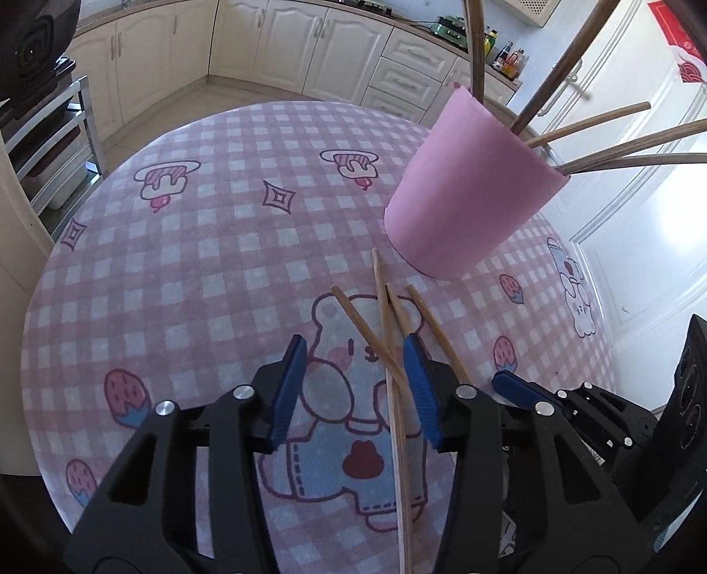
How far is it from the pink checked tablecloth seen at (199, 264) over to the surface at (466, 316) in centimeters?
16.9 centimetres.

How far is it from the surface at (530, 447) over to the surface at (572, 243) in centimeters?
55.3 centimetres.

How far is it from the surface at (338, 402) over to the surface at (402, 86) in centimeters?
174.5 centimetres.

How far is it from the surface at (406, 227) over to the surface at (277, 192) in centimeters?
8.9 centimetres.

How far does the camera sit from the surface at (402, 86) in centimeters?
136.5 centimetres.

